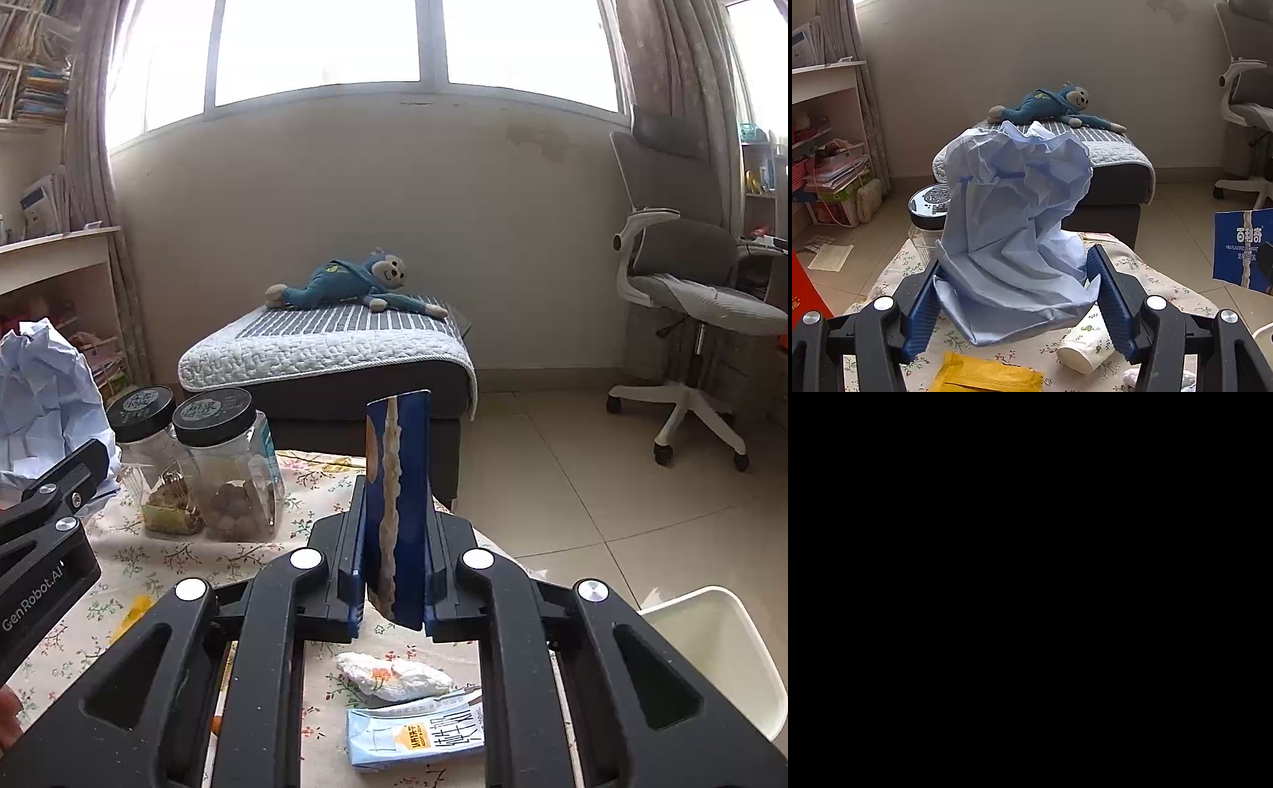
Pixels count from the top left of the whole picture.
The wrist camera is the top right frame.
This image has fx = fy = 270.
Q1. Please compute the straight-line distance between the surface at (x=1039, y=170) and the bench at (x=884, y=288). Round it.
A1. 44 centimeters

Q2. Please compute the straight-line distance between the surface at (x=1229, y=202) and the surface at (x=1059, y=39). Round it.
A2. 112 centimeters

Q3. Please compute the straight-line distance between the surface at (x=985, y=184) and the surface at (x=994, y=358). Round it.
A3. 30 centimeters

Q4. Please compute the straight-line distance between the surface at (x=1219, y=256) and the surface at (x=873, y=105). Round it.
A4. 141 centimeters

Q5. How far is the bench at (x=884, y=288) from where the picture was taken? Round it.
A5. 40 centimeters

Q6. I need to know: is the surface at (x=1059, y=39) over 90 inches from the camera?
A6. no

